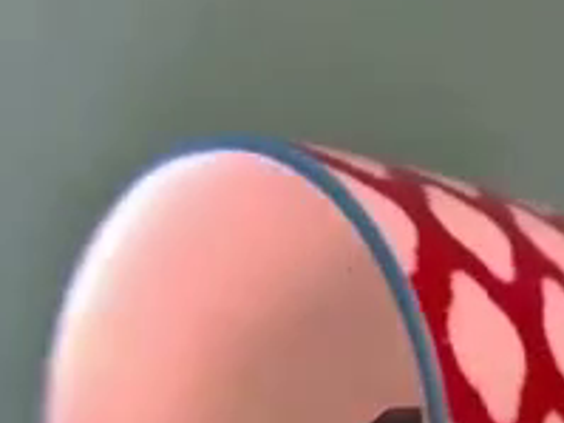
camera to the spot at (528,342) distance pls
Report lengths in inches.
about 3.9 inches
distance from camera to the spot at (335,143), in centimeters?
about 18.3 centimeters
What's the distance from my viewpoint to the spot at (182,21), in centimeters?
about 16.7 centimeters
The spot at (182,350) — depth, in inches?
about 5.9 inches
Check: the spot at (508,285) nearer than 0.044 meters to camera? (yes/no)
no
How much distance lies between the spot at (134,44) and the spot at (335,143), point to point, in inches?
about 1.7 inches
